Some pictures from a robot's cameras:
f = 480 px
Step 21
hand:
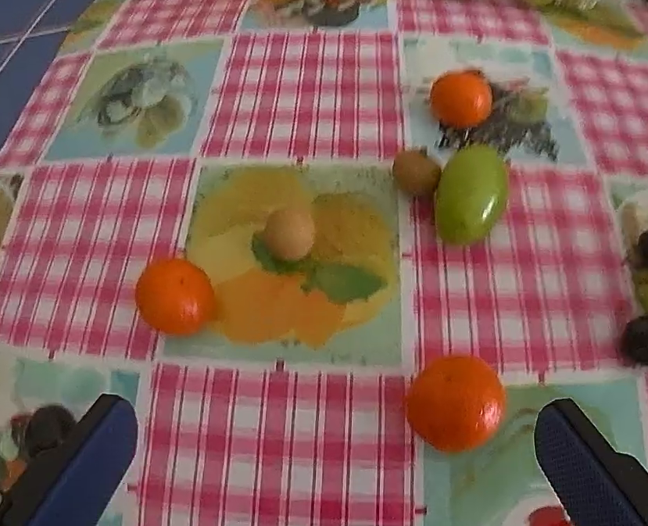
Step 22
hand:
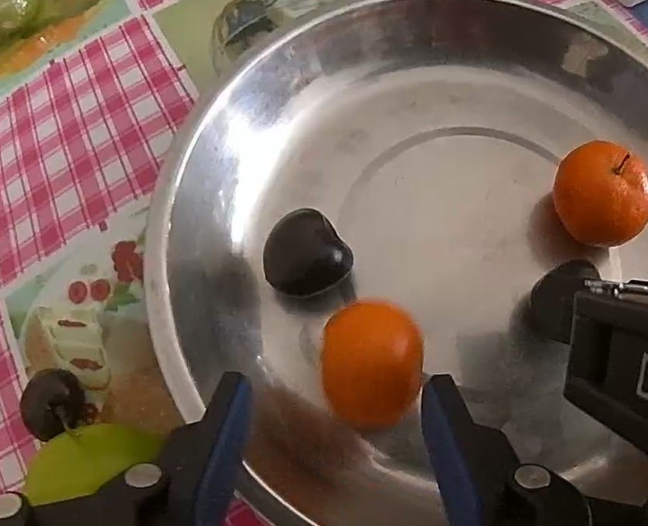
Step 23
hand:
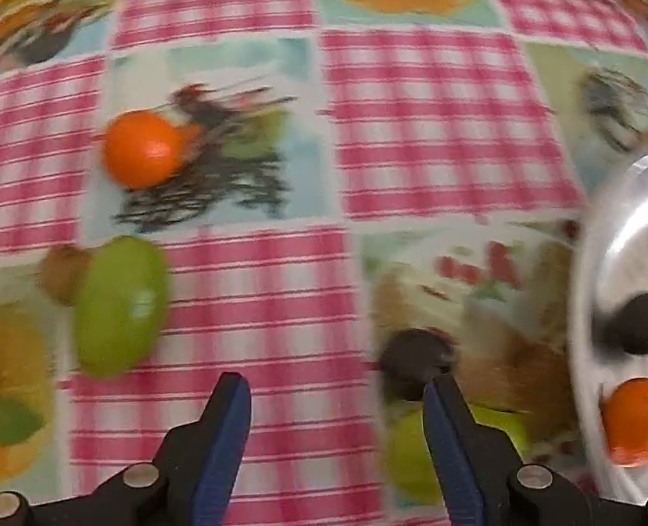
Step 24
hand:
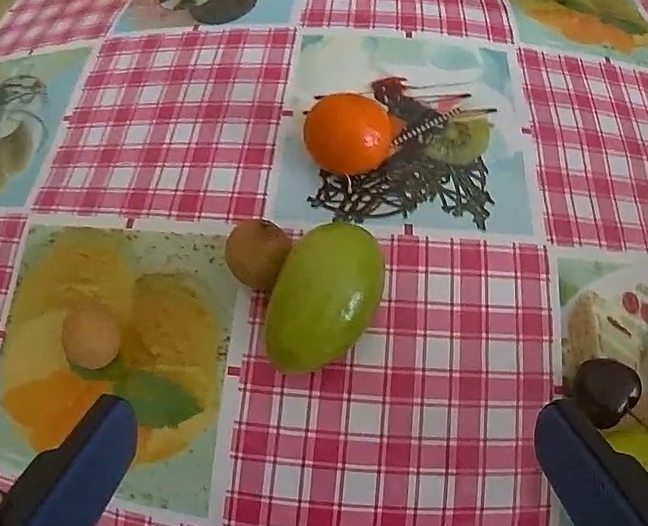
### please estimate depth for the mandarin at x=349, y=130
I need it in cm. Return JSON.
{"value_cm": 18.6}

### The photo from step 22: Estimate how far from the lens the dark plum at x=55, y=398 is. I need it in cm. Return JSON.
{"value_cm": 14.2}

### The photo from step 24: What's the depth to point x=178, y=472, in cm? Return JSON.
{"value_cm": 16.3}

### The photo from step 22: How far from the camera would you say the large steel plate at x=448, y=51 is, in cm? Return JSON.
{"value_cm": 20.1}

